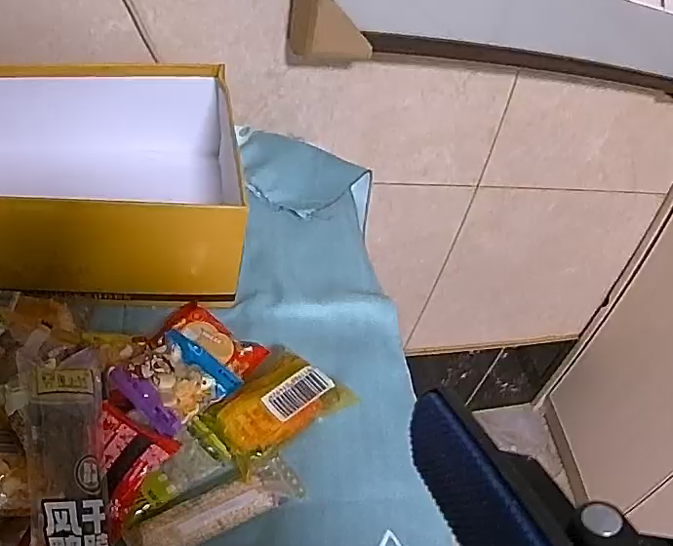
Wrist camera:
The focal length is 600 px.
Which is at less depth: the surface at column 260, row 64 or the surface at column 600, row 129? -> the surface at column 260, row 64
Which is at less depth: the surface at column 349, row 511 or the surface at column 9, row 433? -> the surface at column 9, row 433
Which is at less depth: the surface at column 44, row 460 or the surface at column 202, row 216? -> the surface at column 44, row 460
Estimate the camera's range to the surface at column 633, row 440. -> about 1128 millimetres
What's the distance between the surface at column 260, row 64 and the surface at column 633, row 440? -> about 1049 millimetres
